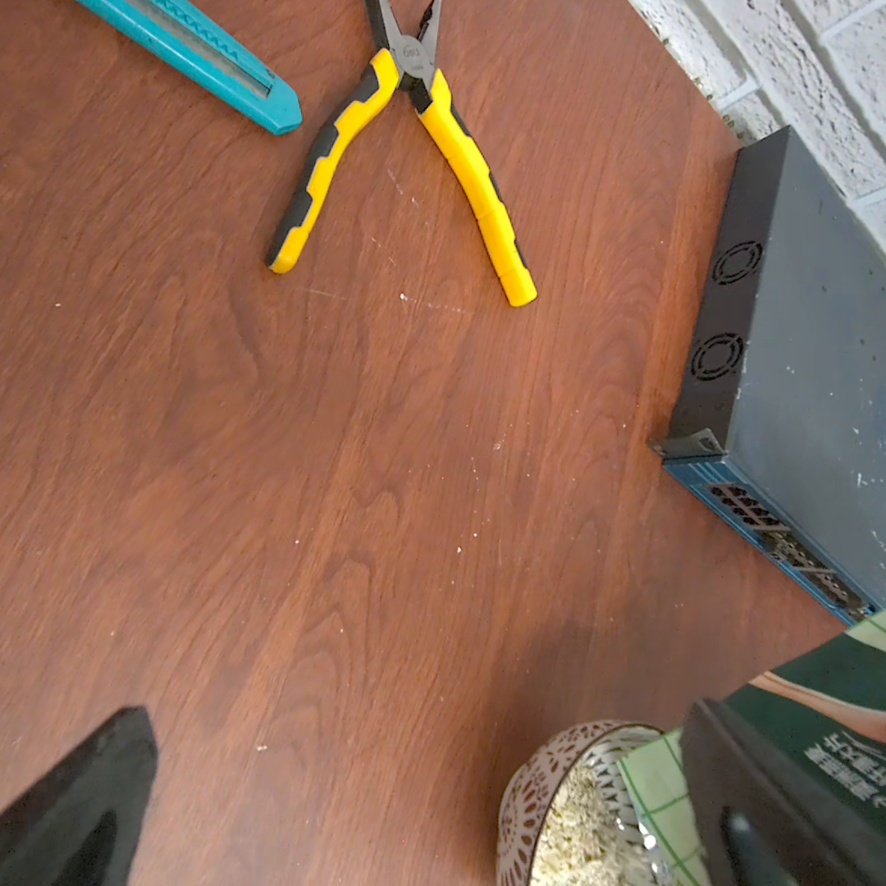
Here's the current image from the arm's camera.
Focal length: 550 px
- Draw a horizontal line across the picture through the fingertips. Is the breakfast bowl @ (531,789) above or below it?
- below
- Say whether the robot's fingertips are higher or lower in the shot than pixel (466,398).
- lower
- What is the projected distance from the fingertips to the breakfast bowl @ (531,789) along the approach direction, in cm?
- approximately 7.9 centimetres
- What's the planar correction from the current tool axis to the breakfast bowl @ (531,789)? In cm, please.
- right 4.6 centimetres and down 15.3 centimetres
